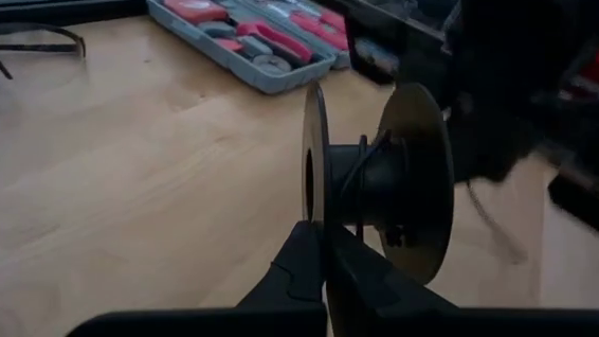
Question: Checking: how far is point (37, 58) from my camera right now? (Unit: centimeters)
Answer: 29.0 cm

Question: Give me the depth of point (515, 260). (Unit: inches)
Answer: 10.9 in

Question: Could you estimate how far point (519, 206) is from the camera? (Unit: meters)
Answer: 0.336 m

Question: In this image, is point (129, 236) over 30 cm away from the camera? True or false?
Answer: false

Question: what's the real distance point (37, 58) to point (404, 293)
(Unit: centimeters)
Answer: 35.3 cm

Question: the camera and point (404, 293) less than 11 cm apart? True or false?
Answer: true

